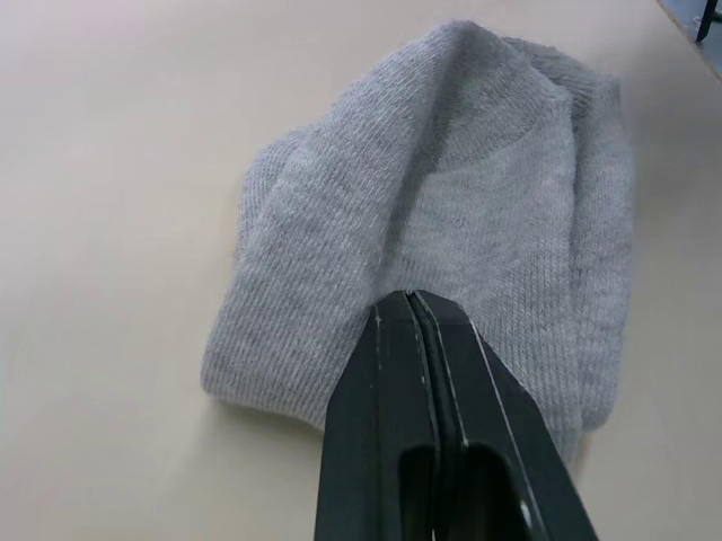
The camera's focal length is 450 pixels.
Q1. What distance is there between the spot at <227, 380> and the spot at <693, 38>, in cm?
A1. 26.3

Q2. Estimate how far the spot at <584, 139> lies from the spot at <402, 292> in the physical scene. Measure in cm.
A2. 7.5

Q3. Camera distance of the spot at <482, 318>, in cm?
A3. 9.3

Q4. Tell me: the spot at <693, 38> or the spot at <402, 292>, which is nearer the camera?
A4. spot at <402, 292>

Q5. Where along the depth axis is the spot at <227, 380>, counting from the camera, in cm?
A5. 8.8

